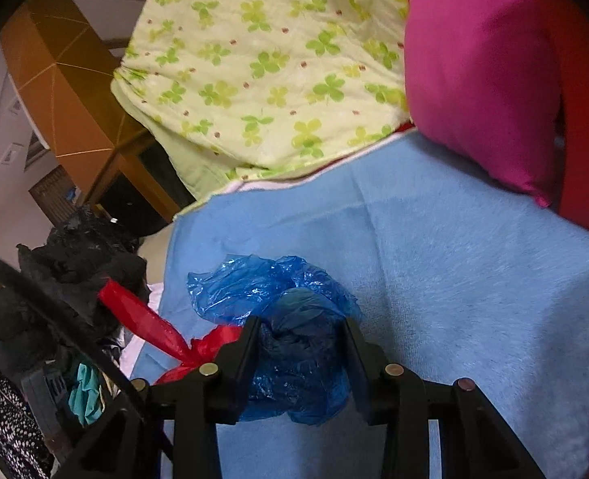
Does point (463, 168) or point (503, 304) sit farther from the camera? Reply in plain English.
Depth comparison of point (463, 168) and point (503, 304): the farther is point (463, 168).

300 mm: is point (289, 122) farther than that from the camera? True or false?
True

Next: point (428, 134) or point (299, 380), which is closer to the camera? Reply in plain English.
In this photo, of point (428, 134) and point (299, 380), the one closer to the camera is point (299, 380).

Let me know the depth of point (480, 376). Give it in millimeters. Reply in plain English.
Point (480, 376) has a depth from the camera of 125 mm.

